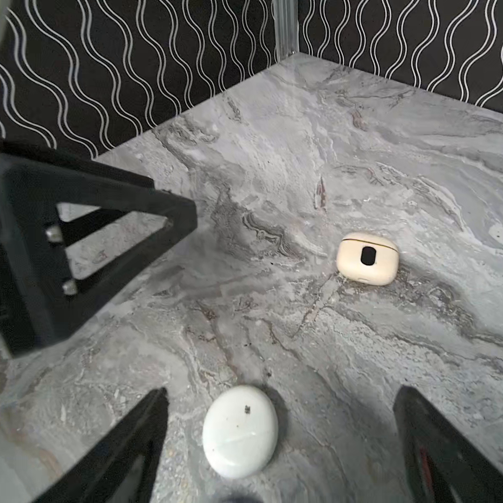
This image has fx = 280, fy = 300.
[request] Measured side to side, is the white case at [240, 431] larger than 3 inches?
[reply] no
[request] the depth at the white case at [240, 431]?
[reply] around 7.0 inches
